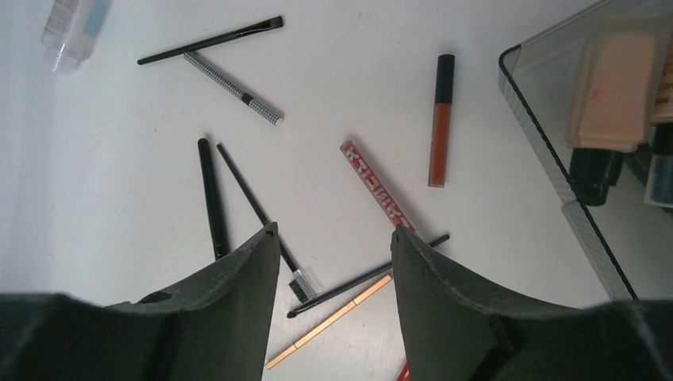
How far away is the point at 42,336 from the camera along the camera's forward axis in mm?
33

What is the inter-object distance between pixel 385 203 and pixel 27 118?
0.467 m

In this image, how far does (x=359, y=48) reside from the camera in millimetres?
295

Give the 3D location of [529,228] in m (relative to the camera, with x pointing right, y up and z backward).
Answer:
(0.144, -0.028, -0.257)

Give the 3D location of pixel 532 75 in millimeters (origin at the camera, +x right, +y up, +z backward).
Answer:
(145, 86, -255)

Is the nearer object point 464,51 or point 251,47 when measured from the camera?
point 464,51

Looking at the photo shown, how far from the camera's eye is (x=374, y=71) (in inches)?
11.47

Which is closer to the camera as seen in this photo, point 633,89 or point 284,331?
point 633,89

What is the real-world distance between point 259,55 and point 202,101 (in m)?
0.076

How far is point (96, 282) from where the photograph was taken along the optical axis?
1.293ft

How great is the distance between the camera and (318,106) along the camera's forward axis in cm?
30.7

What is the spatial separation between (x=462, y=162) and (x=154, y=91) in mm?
321

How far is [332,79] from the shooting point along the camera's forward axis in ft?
0.993

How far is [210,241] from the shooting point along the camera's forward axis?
345mm

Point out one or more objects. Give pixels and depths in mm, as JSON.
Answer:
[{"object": "red lip tube", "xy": [441, 119], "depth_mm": 266}, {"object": "checkered pencil", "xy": [234, 89], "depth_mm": 325}, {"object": "red patterned pencil", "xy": [377, 186], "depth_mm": 279}, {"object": "gold pencil", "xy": [329, 321], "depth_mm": 303}]

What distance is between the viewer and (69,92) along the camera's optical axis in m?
0.403

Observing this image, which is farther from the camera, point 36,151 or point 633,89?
point 36,151

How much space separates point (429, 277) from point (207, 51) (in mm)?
339
